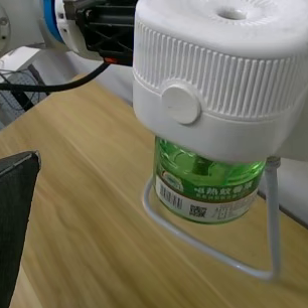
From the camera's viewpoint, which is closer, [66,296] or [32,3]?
[32,3]

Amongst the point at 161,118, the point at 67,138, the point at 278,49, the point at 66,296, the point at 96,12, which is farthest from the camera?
the point at 67,138

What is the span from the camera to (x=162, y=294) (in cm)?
38.0

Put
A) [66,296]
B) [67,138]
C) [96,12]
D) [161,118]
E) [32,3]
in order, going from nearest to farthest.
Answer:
[161,118]
[96,12]
[32,3]
[66,296]
[67,138]

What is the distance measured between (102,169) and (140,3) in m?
0.394

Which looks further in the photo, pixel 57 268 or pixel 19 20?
pixel 57 268

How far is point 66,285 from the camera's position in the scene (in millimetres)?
412

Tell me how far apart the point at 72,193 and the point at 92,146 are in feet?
0.254

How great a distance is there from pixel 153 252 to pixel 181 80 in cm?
32.1

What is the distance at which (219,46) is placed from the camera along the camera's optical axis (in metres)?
0.100

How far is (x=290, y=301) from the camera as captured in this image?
0.345 metres

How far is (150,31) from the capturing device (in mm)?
112

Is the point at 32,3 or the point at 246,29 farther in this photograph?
the point at 32,3

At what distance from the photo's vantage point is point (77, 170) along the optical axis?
1.692ft

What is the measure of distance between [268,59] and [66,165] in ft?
1.492

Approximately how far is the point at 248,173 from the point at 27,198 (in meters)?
0.088

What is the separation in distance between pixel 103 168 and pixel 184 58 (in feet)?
1.328

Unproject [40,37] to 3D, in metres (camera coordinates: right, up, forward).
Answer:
(-0.079, 0.081, 0.265)

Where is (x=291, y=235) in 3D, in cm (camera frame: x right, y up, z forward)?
(13.0, -7.6, 37.9)

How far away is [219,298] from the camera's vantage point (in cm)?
36.3

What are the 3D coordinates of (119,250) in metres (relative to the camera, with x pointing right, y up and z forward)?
(-0.036, -0.101, 0.421)

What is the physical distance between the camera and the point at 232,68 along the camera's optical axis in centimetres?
10.1

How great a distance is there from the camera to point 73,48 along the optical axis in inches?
9.21
